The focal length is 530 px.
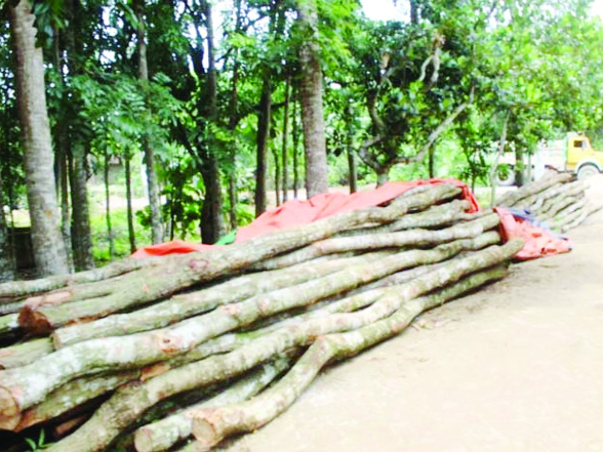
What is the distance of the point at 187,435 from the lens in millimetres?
2724

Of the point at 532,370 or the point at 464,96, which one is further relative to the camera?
the point at 464,96

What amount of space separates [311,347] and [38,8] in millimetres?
2411

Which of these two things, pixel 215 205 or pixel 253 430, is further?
pixel 215 205

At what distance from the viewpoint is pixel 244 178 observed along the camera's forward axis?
1680cm

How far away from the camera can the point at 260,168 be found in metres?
10.7

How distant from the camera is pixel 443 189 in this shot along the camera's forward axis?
5.85 m

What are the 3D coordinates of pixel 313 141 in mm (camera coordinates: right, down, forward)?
(156, -1115, 7026)

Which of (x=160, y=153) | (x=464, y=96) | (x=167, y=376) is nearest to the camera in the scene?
(x=167, y=376)

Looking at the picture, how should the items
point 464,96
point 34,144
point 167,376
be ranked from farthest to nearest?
point 464,96
point 34,144
point 167,376

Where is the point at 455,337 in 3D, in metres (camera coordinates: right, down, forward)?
(1.20, 0.87, 4.09)

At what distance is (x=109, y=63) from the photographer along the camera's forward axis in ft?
28.5

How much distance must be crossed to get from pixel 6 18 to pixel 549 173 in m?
10.1

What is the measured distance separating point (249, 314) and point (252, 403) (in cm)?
65

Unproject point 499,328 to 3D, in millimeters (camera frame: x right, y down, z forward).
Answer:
(1573, 813, 4181)

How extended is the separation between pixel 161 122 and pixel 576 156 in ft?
62.3

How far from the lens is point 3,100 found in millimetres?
9122

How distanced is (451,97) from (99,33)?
6010 mm

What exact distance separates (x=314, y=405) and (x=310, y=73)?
15.9 ft

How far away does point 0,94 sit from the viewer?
29.0 ft

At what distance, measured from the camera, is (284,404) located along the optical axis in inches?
121

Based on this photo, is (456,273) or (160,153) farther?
(160,153)

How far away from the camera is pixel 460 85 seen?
931cm
